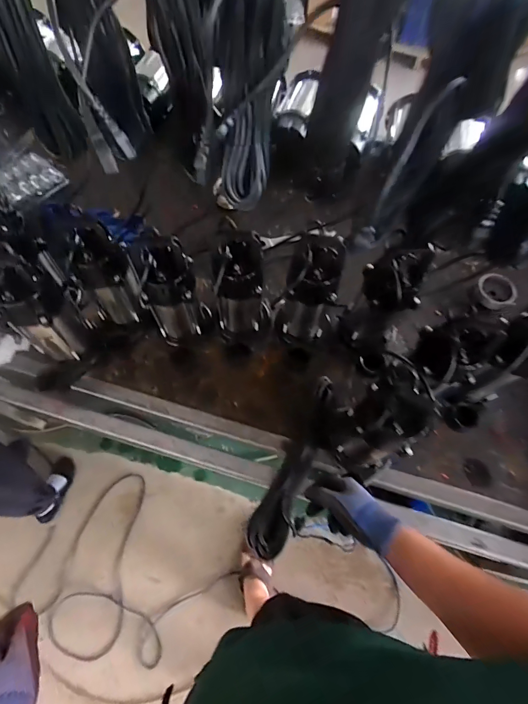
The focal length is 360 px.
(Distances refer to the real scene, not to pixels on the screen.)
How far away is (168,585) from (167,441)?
0.877 metres

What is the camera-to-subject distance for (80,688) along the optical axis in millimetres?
1159

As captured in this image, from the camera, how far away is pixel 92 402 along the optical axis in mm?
756

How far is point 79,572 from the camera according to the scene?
4.201ft

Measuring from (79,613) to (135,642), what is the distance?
0.700 feet

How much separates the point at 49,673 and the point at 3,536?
46.1 centimetres

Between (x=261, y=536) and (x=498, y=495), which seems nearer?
(x=261, y=536)

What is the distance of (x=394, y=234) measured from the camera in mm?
597

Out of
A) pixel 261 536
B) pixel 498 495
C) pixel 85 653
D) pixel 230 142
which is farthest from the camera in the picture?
pixel 85 653

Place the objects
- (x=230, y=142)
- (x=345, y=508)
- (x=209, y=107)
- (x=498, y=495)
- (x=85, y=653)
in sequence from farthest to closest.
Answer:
1. (x=85, y=653)
2. (x=498, y=495)
3. (x=345, y=508)
4. (x=230, y=142)
5. (x=209, y=107)

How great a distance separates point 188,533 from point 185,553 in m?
0.066

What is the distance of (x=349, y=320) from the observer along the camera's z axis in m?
0.789

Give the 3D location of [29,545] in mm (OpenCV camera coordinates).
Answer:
(-834, 687, 1298)

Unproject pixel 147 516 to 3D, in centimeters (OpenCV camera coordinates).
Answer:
(-44.0, 62.4, 138.2)

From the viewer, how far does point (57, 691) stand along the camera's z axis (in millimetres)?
1150

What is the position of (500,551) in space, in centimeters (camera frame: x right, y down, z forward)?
(43.6, 36.8, 67.2)

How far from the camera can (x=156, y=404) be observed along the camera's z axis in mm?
765

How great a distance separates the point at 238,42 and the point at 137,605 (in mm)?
1546

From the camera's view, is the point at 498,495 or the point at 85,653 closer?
the point at 498,495

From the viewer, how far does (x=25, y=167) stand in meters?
1.001

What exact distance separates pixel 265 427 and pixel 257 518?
176 mm

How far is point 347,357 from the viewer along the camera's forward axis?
0.825 metres

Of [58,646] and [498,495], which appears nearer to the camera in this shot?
[498,495]
